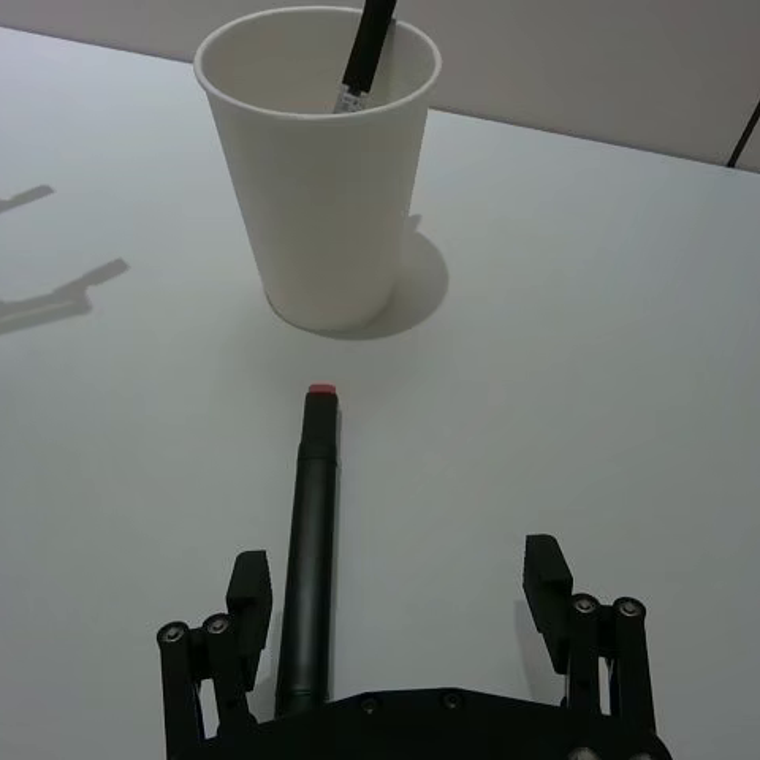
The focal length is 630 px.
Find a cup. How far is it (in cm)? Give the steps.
Pixel: (320, 178)
Endpoints: (222, 147), (412, 186)
Size in the image = √((412 − 222)² + (186 − 147)²) = 194 px
Physical size ≈ 7.4 cm
Depth = focal length × physical size / size in the image = 630 × 7.4 / 194 = 24.0 cm
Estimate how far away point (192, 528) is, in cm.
22.9
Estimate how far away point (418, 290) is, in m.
0.315
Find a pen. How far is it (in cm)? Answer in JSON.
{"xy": [303, 665], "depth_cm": 18.9}
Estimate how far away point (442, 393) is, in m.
0.275
